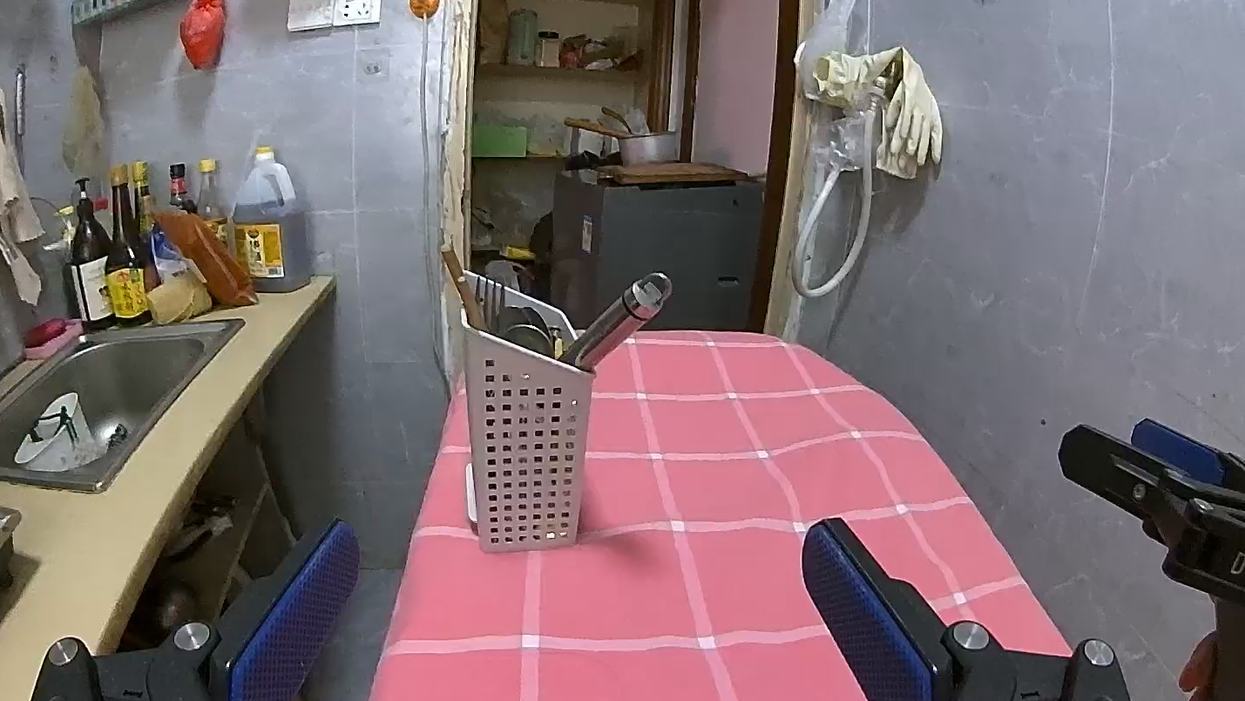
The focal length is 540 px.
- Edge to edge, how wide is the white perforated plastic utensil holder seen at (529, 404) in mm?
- 70 mm
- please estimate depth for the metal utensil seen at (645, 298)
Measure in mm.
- 265 mm
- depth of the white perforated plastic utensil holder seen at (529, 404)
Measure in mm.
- 310 mm
